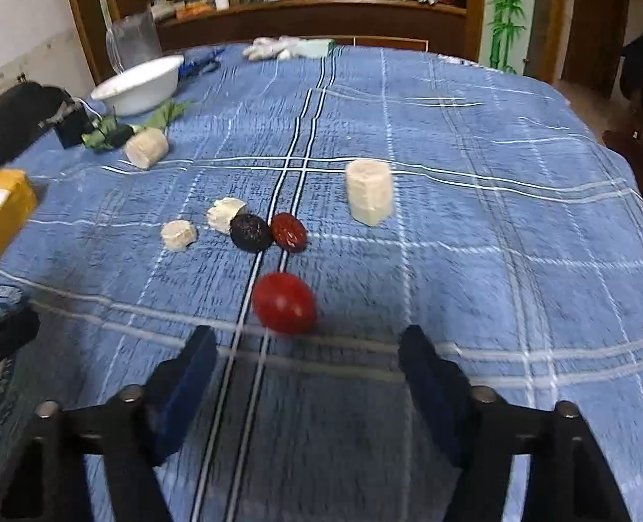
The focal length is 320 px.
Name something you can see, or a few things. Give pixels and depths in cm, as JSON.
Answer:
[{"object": "white bowl", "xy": [138, 84], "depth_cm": 28.6}, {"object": "taller pale cylinder", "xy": [368, 192], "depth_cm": 17.0}, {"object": "red fruit", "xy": [285, 303], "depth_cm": 13.0}, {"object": "blue checked tablecloth", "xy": [465, 220], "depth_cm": 18.5}, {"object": "dark wrinkled fruit", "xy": [250, 231], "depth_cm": 16.8}]

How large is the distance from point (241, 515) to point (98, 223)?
21.9 centimetres

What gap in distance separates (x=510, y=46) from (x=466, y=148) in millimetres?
793

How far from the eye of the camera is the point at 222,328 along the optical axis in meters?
0.146

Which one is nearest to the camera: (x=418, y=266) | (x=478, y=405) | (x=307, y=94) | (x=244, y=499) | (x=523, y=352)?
(x=478, y=405)

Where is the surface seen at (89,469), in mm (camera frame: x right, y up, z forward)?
(-107, -101, 93)

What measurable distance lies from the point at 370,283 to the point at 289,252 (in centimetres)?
4.8

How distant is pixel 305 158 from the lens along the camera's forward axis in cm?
23.3

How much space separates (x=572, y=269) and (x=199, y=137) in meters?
0.321

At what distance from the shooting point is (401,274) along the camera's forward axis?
0.162 metres

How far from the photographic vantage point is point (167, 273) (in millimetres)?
169

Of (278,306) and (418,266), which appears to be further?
(418,266)

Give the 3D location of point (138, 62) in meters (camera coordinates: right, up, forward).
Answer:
(-0.288, 0.316, 0.367)

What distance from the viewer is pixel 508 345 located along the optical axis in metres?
0.131

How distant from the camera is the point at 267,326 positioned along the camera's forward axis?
0.137 metres

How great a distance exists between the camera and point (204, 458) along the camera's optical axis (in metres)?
0.106

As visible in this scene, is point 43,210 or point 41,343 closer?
point 41,343

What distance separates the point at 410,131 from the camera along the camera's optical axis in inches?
10.07
